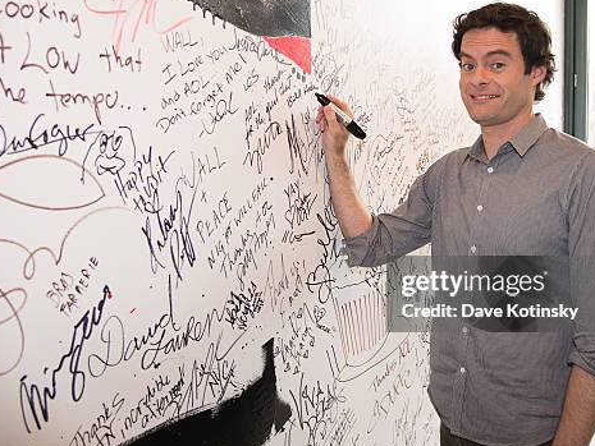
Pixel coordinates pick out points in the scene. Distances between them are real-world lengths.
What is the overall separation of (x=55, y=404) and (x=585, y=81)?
3.61 metres

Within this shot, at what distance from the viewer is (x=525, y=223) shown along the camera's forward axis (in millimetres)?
1153

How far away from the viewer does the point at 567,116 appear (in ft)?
11.8

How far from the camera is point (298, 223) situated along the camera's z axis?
3.88 feet

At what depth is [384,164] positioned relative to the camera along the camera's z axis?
59.6 inches

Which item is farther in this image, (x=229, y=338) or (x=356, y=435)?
(x=356, y=435)

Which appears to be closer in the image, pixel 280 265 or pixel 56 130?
pixel 56 130

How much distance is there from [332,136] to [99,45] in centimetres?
56

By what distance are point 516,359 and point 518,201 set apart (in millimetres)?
311

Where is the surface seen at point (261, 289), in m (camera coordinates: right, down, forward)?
(-0.06, 0.12, 1.08)

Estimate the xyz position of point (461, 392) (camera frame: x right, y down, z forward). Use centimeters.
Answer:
(34, 35, 123)

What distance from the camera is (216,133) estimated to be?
0.95 m

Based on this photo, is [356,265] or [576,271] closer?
[576,271]

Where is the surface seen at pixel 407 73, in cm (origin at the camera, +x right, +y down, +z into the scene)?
(30, -41, 159)

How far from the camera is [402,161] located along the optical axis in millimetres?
1613

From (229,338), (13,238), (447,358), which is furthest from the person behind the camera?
(447,358)

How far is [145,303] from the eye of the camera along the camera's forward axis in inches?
33.6

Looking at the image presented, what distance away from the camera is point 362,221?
1.29 metres

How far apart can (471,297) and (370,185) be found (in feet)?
1.18

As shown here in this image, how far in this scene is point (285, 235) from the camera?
45.0 inches

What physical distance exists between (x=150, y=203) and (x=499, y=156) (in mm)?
738

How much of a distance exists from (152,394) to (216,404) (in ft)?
0.49

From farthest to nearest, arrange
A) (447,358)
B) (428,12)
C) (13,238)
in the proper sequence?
(428,12) > (447,358) > (13,238)
